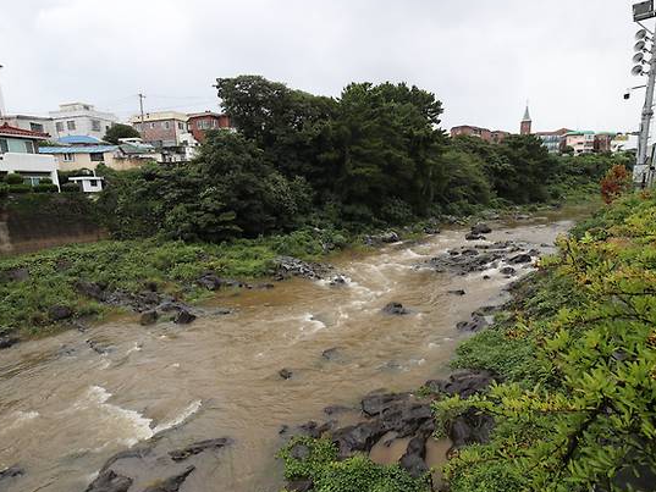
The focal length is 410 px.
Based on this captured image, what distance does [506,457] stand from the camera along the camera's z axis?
7.98 ft

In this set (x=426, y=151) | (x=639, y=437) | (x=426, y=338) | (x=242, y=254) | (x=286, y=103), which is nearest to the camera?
(x=639, y=437)

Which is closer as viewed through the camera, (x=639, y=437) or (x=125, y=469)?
(x=639, y=437)

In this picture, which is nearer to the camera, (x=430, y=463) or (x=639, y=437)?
(x=639, y=437)

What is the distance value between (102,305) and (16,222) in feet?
31.2

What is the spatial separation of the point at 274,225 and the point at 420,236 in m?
10.8

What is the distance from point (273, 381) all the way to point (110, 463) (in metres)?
3.78

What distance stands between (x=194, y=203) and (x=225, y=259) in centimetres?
478

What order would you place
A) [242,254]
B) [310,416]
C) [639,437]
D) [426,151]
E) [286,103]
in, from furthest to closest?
[426,151] → [286,103] → [242,254] → [310,416] → [639,437]

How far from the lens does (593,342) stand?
218 cm

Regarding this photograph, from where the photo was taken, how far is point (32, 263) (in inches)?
721

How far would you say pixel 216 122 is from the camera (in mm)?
48793

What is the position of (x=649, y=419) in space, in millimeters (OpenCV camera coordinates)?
(1349, 728, 1747)

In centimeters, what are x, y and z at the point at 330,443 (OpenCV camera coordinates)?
(4, 345, 719)

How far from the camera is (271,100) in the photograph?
28.0 m

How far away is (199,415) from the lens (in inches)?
351

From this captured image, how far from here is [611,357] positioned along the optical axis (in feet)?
7.19

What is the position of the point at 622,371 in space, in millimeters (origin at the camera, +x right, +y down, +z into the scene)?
(1305, 557, 1845)

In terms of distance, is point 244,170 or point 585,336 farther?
point 244,170

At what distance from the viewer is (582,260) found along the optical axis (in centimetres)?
388

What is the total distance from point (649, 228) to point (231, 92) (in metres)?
26.3

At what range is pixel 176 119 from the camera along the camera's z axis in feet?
171

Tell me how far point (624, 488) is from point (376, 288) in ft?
50.2
